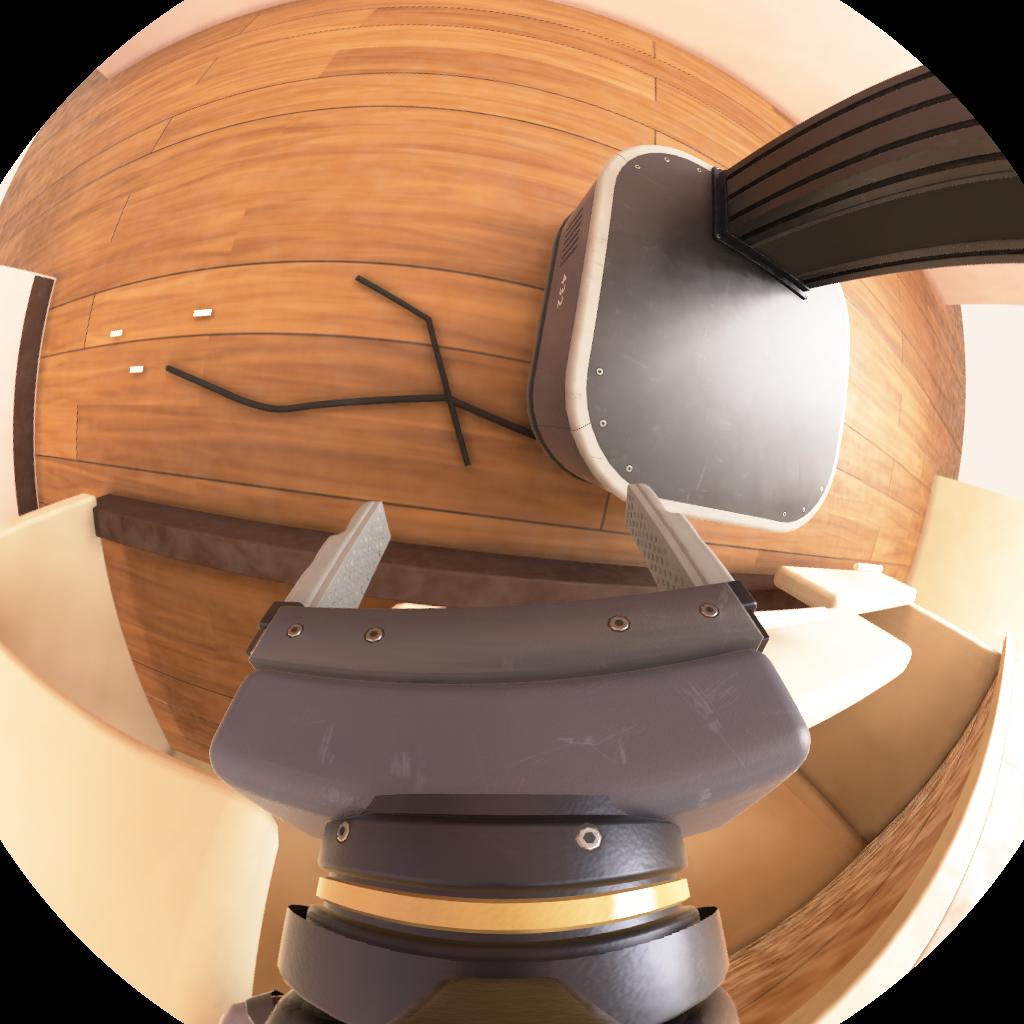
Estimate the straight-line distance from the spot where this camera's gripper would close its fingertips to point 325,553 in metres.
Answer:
0.079

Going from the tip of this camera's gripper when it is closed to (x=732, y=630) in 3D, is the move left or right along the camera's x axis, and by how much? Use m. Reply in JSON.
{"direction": "right", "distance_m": 0.048}

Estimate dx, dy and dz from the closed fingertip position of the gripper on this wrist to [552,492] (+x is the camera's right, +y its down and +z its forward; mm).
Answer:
(71, -33, 447)

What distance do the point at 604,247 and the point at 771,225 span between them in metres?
0.203

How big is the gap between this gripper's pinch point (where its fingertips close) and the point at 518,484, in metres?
0.436

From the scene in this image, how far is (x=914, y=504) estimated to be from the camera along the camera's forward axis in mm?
911

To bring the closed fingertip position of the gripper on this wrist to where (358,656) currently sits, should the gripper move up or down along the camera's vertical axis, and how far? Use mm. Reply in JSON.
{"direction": "down", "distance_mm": 29}

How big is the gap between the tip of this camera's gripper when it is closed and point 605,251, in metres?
0.305

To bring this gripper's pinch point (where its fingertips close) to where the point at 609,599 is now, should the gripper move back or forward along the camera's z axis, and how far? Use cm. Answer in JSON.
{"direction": "back", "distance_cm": 8.8}

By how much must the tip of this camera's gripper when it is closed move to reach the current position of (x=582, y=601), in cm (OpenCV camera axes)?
(1.8, 1.9, -8.8)

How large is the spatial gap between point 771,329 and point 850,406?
736 mm

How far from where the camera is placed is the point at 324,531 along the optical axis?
0.558m

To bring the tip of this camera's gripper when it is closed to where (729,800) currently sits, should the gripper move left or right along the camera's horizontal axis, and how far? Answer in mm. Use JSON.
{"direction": "right", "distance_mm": 38}

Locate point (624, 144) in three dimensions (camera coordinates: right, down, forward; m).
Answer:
(0.229, -0.748, 0.451)

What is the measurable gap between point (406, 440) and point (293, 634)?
1.684ft

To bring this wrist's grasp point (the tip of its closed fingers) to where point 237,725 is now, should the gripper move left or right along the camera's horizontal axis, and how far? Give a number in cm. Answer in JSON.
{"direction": "left", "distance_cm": 4.7}

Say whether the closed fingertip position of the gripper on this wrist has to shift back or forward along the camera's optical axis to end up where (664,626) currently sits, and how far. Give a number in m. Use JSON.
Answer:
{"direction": "back", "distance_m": 0.097}

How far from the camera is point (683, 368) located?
336mm

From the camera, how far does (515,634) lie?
6.9 centimetres

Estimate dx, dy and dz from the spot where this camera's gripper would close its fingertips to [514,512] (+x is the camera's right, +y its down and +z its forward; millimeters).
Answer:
(7, 1, 445)
